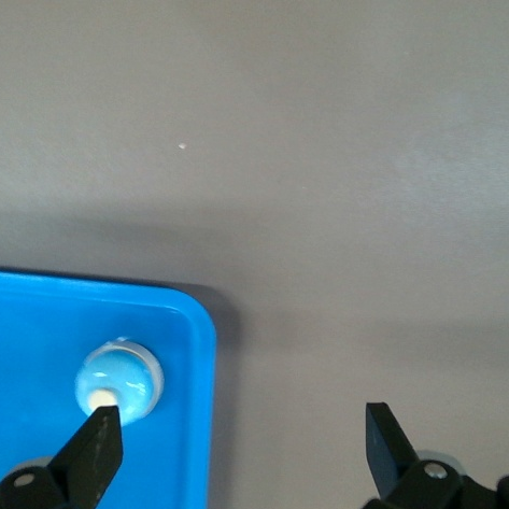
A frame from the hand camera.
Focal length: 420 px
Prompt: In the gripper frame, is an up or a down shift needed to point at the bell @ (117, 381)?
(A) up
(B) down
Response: (B) down

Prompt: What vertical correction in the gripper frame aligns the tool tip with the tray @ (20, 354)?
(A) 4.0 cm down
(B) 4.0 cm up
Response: (A) 4.0 cm down

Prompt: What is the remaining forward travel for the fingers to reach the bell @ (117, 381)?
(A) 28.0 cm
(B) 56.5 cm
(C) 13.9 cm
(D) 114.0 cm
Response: (C) 13.9 cm

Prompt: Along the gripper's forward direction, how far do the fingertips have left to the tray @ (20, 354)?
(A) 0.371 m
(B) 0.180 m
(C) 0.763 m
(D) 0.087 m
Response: (B) 0.180 m

